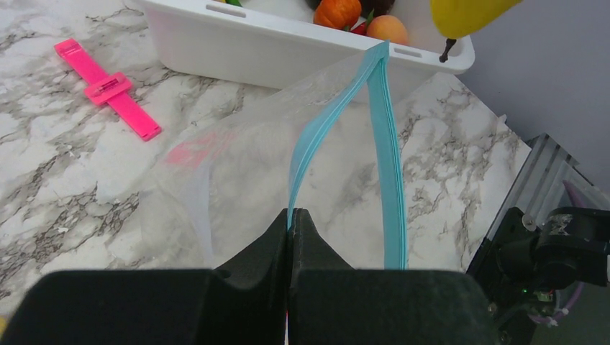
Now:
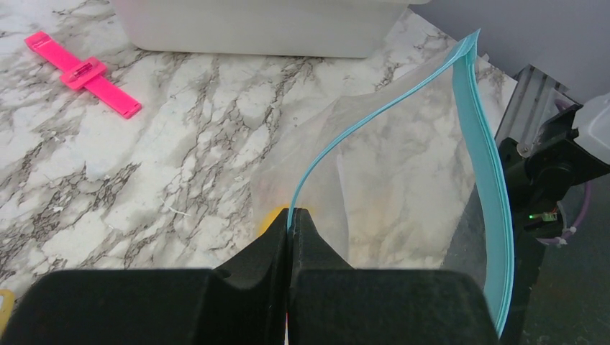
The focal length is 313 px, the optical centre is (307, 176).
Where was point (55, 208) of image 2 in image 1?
[60, 229]
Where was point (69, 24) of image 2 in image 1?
[101, 32]
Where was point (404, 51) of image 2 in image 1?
[427, 103]
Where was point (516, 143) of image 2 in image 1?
[521, 214]
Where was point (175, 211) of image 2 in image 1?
[181, 246]
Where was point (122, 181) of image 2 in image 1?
[131, 207]
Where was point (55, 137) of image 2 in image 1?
[70, 152]
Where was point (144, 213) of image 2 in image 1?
[150, 245]
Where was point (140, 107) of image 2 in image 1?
[160, 130]
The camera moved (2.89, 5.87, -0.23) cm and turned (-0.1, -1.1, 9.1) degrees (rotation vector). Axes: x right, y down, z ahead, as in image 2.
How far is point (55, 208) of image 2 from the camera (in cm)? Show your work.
Same point in image 1: (60, 229)
Lens distortion: small
Without the rotation = (60, 229) rotated by (0.1, 1.1, -9.1) degrees = (81, 265)
Shift in y = 265 − 208 = 57 px
Pixels from centre = 265 − 176 = 89 px
Depth = (focal length × move down − pixels from centre × move ahead) / shift = (313 × 5.87 − 89 × (-0.23)) / 57 = (1837.31 − (-20.47)) / 57 = 1857.78 / 57 = 32.6 cm
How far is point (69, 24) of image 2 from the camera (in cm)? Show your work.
Same point in image 1: (101, 32)
Lens distortion: small
Without the rotation = (101, 32) rotated by (0.1, 1.1, -9.1) degrees = (89, 67)
Shift in y = 67 − 24 = 43 px
Pixels from centre = 67 − 176 = -109 px
Depth = (focal length × move down − pixels from centre × move ahead) / shift = (313 × 5.87 − (-109) × (-0.23)) / 43 = (1837.31 − 25.07) / 43 = 1812.24 / 43 = 42.1 cm
